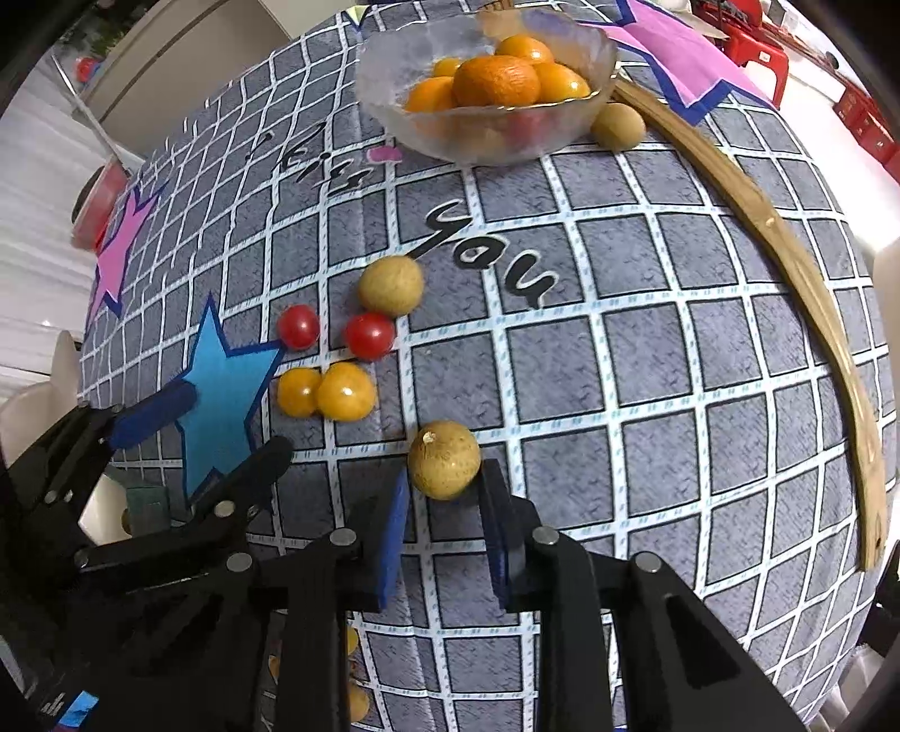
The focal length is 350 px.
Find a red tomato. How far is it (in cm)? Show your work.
Location: (370, 334)
Edge pixels: (345, 336), (395, 336)
Apparent size = 395 - 345 = 50 px
Physical size ≈ 2.0 cm
Depth = focal length · physical size / apparent size = 350 · 2.0 / 50 = 14.0 cm
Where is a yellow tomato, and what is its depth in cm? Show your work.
Location: (345, 397)
Edge pixels: (316, 391), (375, 391)
Apparent size = 375 - 316 = 59 px
Physical size ≈ 2.3 cm
Depth = focal length · physical size / apparent size = 350 · 2.3 / 59 = 13.6 cm
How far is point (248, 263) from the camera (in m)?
0.176
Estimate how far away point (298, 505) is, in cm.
14.8
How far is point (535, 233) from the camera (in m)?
0.133
